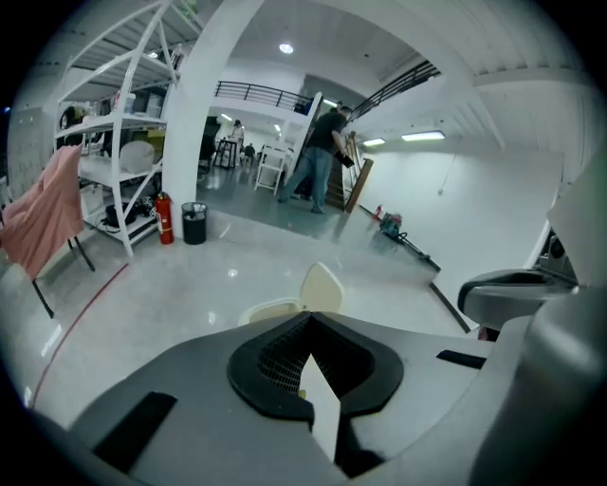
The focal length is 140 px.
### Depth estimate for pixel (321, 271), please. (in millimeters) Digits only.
466

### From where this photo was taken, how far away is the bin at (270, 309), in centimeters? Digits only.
50.0

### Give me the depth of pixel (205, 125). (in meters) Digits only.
1.928

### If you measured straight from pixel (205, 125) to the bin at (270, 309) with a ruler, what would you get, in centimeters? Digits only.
336.2

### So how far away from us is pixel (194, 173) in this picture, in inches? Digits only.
40.3

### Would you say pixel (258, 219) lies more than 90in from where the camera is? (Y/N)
N.

